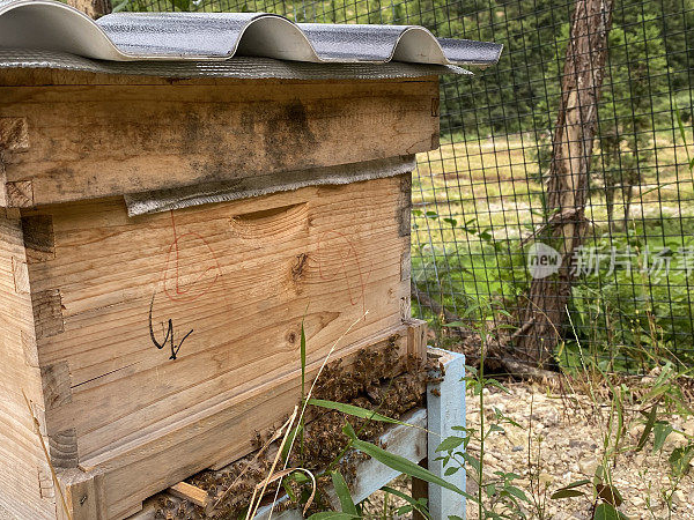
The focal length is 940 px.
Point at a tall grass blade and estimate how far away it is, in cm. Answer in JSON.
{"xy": [400, 463], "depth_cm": 93.9}
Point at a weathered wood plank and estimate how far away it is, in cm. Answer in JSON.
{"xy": [206, 132], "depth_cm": 90.8}
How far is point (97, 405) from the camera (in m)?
0.886
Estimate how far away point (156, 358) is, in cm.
92.4
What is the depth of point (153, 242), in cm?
90.1
